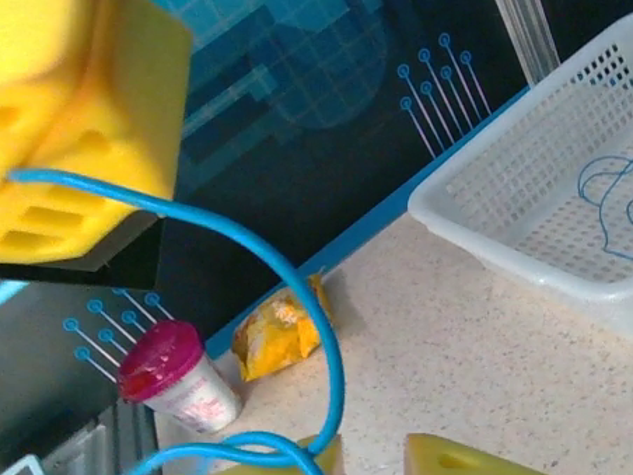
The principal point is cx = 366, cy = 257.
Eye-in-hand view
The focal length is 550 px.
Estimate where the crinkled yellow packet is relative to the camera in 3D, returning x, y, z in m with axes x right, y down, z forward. [-0.093, 0.082, 0.579]
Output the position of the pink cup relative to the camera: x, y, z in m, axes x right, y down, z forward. [-0.189, 0.111, 0.517]
